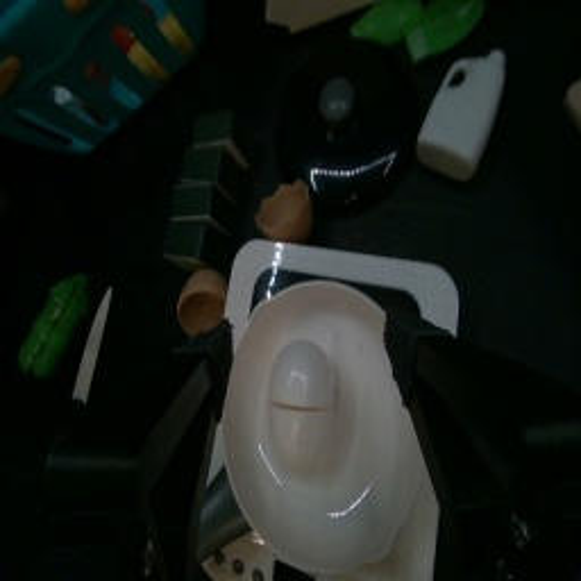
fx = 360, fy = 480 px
### Which of these is closer to the viewer: pixel (450,486) or pixel (561,144)?
pixel (450,486)

### Which of these is closer to the viewer: pixel (273,475) or pixel (91,314)?
pixel (273,475)

### Which of these is closer to the viewer: pixel (73,464) or pixel (407,389)?
pixel (73,464)

### From the camera's point of view, is pixel (150,66) more than 5 inches away? (Y/N)
Y.

### Give the 3D distance separating pixel (450,486) and pixel (407,389). [inches] A rough figure will do. Leave out the unit.
1

